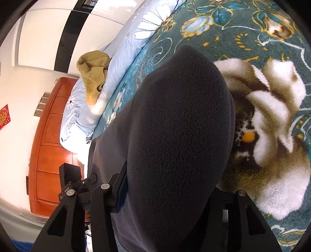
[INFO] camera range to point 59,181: 72.3 centimeters
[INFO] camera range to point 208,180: 6.0 centimeters
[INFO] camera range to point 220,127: 6.1 centimeters
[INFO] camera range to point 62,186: 21.7 centimeters
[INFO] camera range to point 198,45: 12.7 centimeters
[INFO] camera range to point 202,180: 6.0 centimeters
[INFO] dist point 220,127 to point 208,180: 3.1 centimeters
